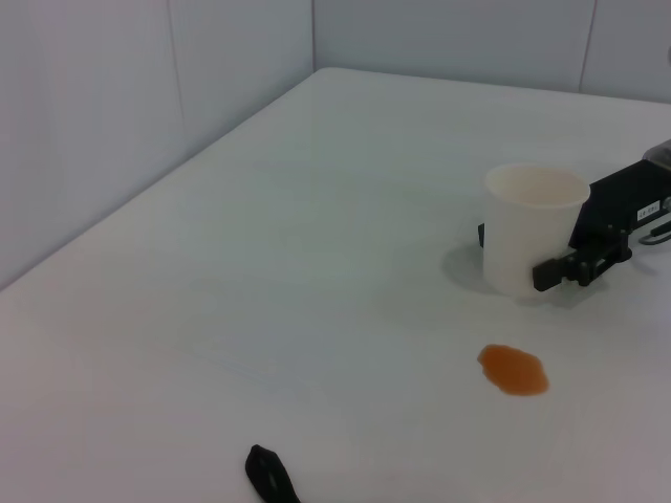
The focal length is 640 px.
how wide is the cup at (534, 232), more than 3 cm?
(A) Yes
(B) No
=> A
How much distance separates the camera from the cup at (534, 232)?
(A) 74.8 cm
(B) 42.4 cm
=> B
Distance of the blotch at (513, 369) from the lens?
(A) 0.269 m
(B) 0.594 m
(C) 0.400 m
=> C
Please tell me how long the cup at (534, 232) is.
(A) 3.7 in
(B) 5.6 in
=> A
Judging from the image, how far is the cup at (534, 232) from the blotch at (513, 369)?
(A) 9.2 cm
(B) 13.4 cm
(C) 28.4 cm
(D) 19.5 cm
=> A
